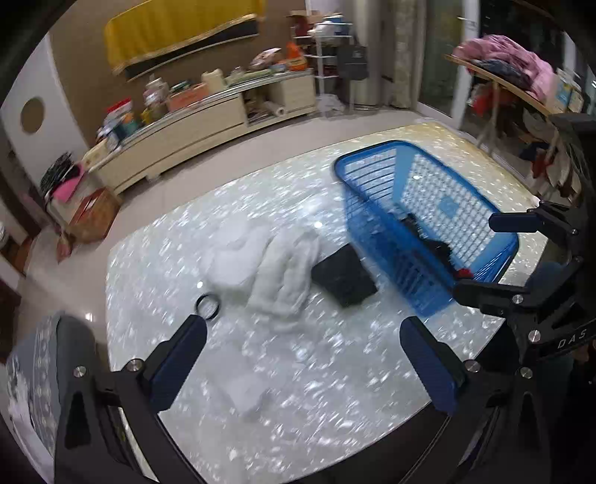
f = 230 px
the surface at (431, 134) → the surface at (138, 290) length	94.5 cm
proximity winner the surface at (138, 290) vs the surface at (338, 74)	the surface at (138, 290)
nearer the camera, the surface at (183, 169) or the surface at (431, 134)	the surface at (431, 134)
